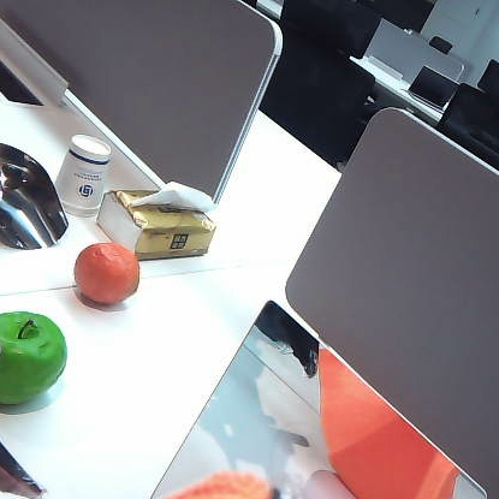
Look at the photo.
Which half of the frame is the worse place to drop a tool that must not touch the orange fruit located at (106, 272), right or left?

Left.

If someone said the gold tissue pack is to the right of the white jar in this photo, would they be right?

Yes.

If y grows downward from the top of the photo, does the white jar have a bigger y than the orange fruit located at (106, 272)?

No.

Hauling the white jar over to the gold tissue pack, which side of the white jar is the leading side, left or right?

Right.

